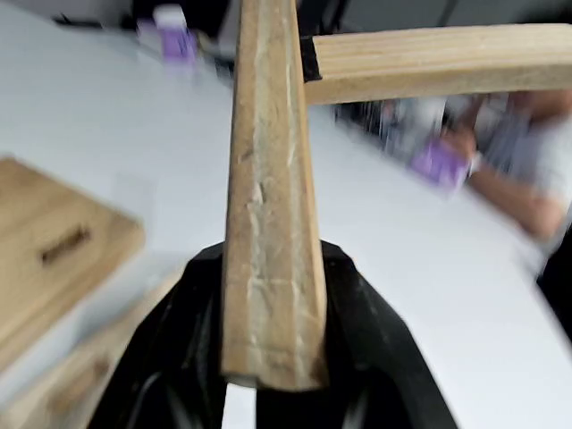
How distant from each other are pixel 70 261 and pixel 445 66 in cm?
22.7

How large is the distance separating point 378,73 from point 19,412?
210 mm

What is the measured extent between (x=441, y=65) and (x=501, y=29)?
0.130ft

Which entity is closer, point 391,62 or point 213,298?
point 213,298

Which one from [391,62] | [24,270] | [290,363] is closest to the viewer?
[290,363]

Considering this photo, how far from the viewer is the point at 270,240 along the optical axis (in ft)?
0.202

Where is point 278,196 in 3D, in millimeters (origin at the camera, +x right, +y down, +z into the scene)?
(-1, -8, 67)

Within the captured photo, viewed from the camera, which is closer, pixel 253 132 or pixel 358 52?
pixel 253 132

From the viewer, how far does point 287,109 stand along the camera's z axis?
81 millimetres

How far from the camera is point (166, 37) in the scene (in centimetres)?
67.0

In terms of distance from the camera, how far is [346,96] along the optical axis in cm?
11.0

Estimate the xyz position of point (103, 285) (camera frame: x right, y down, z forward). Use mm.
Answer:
(-127, 40, 194)

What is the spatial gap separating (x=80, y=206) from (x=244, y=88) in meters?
0.192

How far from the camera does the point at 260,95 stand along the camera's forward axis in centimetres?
8.3

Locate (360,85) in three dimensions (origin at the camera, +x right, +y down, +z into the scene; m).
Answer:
(0.031, -0.057, 0.107)

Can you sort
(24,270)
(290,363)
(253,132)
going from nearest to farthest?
(290,363)
(253,132)
(24,270)

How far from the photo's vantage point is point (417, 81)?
0.109m

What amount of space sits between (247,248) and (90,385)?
133 mm

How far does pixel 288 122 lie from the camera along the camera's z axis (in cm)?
7.8

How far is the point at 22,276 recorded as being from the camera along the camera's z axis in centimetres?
15.5

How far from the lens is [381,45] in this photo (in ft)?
0.359

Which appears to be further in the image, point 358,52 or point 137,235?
point 137,235

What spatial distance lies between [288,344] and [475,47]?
13.6 centimetres
